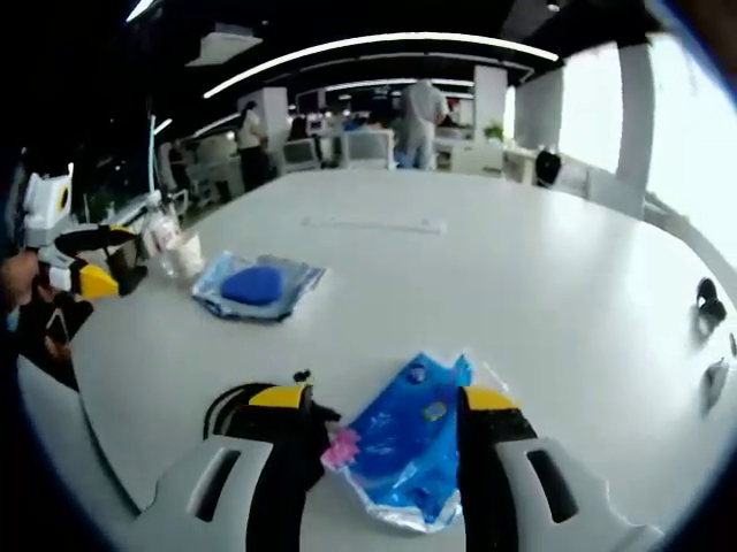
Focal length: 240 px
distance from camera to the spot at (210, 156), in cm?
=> 357.8 cm.
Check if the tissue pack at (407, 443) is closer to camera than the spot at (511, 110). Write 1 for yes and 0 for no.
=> 1
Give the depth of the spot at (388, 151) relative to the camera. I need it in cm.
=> 201.4 cm.
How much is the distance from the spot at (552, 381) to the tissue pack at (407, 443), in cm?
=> 16.1 cm.
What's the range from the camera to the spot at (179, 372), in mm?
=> 199 mm.
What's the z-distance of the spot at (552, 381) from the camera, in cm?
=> 18.6 cm.
